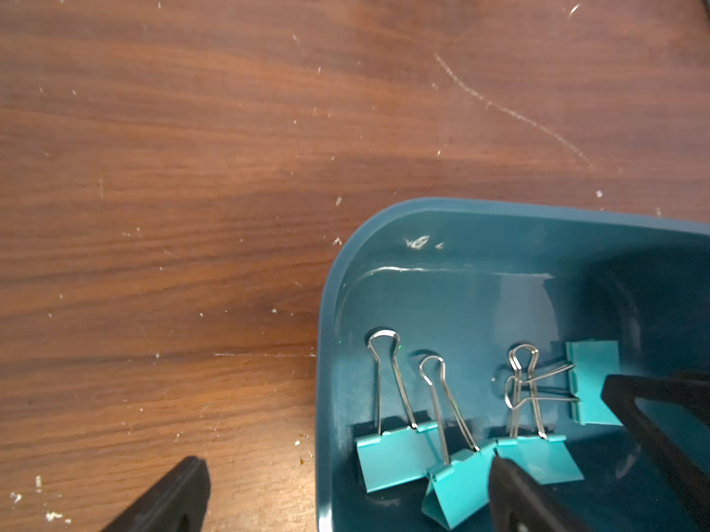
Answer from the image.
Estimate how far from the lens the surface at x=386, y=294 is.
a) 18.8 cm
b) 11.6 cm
a
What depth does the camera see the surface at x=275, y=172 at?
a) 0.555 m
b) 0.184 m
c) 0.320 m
b
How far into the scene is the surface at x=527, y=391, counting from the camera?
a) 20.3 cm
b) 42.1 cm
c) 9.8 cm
a
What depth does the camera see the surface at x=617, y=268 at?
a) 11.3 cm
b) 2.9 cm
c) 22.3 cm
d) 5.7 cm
c
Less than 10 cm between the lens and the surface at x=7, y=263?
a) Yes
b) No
b
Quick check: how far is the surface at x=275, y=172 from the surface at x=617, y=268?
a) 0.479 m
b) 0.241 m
b
